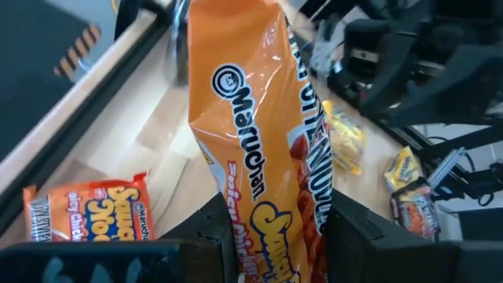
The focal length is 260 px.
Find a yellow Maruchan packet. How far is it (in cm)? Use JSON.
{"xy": [346, 132], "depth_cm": 52.4}
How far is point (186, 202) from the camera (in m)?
0.340
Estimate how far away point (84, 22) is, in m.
1.157
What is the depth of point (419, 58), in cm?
20.4
